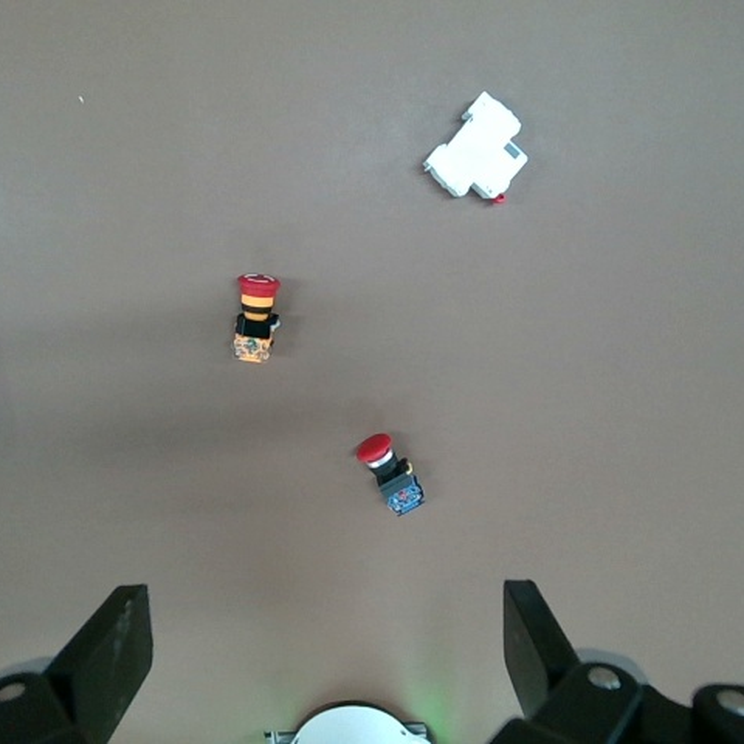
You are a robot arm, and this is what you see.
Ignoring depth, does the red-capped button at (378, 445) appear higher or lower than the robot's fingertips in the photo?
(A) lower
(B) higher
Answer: (B)
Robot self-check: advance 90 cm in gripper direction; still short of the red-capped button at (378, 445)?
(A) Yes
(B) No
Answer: (B)
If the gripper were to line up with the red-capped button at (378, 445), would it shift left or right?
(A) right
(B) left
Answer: (A)
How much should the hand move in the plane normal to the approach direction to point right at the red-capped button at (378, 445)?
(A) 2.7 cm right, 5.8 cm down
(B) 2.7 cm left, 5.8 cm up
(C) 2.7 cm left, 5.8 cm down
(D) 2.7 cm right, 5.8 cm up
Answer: (A)
